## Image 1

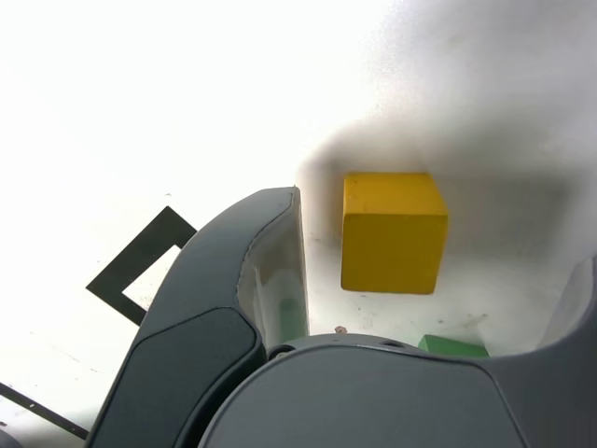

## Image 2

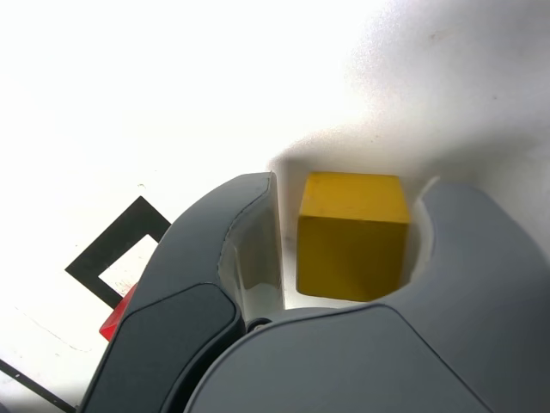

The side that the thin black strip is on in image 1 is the left.
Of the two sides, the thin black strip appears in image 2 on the left.
